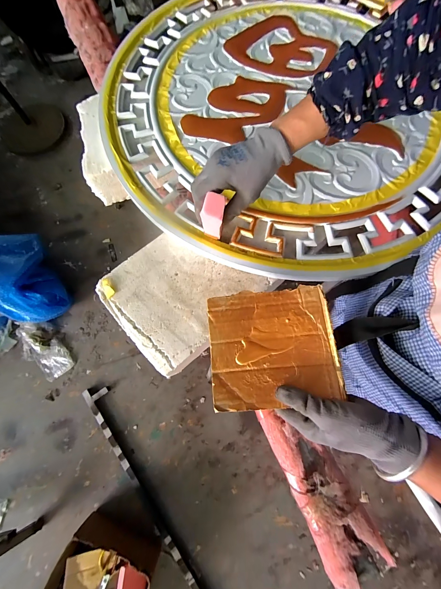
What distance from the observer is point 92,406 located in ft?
3.826

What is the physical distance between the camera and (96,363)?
4.079 ft

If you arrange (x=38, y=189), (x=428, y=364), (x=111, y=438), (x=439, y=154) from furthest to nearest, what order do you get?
(x=38, y=189) → (x=111, y=438) → (x=439, y=154) → (x=428, y=364)

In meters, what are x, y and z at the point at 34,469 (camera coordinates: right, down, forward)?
(-0.906, 0.848, 1.161)

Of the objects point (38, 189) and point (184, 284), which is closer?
point (184, 284)

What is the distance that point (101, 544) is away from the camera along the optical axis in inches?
37.08

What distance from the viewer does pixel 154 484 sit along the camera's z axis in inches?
42.54

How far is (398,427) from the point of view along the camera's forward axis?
254 mm

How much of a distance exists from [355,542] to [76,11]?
154.5 cm

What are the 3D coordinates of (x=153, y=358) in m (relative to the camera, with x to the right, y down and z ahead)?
(-0.107, 0.102, 0.381)

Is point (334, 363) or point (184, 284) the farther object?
point (184, 284)

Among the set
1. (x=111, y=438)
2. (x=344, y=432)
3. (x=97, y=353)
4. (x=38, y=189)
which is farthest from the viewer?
(x=38, y=189)

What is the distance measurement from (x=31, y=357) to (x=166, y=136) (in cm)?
138.3

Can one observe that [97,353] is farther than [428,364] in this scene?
Yes

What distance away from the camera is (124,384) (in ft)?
3.969

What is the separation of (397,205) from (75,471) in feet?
5.267

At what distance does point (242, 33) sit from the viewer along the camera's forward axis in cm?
57.7

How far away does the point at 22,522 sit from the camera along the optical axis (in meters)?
1.115

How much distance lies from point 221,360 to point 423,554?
145.4 centimetres

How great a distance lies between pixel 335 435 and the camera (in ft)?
0.830

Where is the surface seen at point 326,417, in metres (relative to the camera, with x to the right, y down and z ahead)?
(0.113, 0.131, 0.256)

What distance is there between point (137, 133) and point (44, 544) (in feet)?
5.669

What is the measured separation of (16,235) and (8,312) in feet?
1.393
